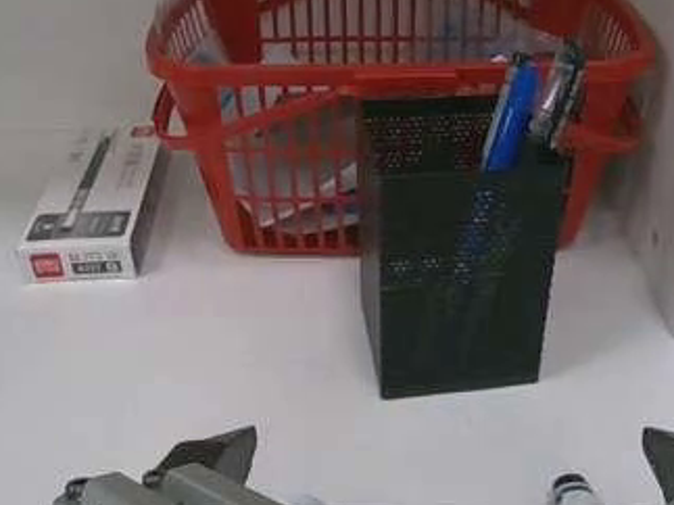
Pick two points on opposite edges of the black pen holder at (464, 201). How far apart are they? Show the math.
Actual span ≈ 12.8 cm
Edges: (464, 99), (464, 389)
Span in pixels = 389 - 99 = 290 px
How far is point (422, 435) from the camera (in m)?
0.34
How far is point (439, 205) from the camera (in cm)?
30.7
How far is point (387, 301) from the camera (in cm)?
32.8
